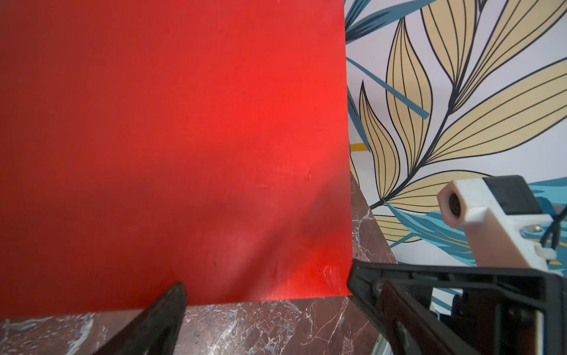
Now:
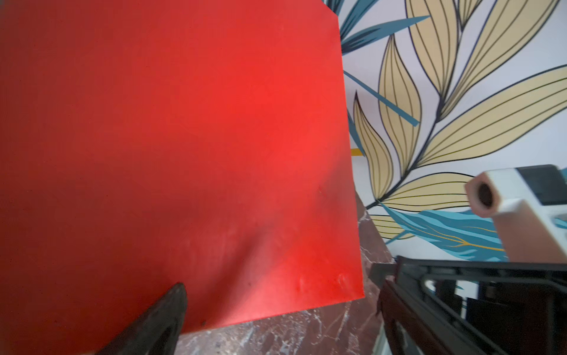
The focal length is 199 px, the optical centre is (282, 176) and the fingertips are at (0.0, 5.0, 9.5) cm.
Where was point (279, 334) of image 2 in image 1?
[265, 330]
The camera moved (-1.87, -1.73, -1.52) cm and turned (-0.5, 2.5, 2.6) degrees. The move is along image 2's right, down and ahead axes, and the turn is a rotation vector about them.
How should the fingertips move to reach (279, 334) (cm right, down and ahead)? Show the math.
In image 1: (265, 330)
Lens distortion: small
Without the rotation = (265, 330) rotated by (0.5, -2.5, -2.6) degrees = (263, 329)
Disparity in x = 263 - 279 = -16 px
Pixels from centre = 263 - 282 = -19 px
Depth = (focal length * move right - pixels from centre * move ahead) / disparity = (199 * (-1.87) - (-19) * (-1.52)) / (-16) = (-372.13 - 28.88) / (-16) = -401.01 / (-16) = 25.1 cm
Right of the camera ≈ -0.4 cm
Down from the camera ≈ 18.7 cm
Offset = (right, down, depth) - fingertips = (-0.4, 18.7, 25.1) - (0.0, 5.0, 9.5) = (-0.4, 13.7, 15.6) cm
Would the fingertips close on that exact spot? no
